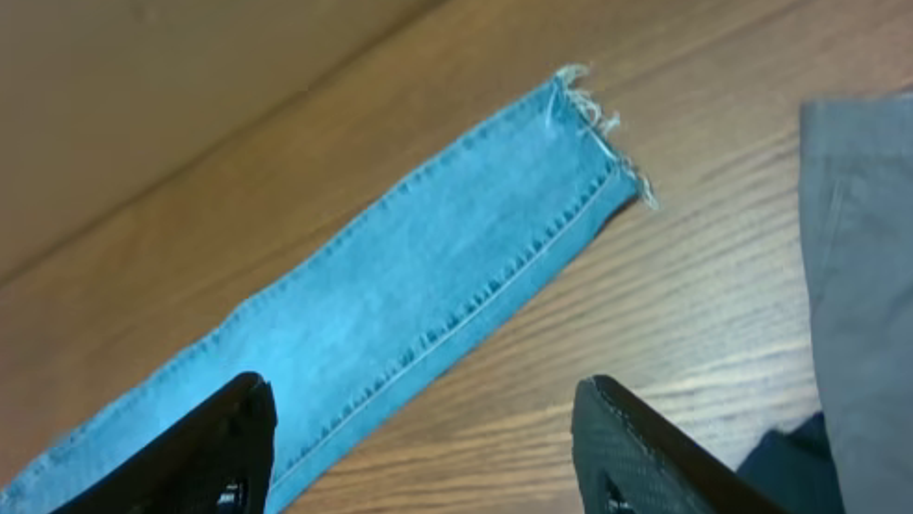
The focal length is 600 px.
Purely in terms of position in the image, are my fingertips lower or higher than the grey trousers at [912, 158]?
The fingertips are lower in the image.
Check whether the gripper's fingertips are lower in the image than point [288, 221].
Yes.
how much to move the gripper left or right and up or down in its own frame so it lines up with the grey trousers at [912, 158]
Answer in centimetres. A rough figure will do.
The gripper should go 27 centimetres to the right and 5 centimetres down.
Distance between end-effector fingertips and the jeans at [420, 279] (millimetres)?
It's 417 millimetres.
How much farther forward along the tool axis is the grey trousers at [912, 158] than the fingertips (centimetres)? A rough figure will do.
Roughly 24 centimetres ahead of the tips.
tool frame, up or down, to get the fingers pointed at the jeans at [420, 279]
To aim directly at the jeans at [420, 279], the end effector must shift, in its own frame, down.
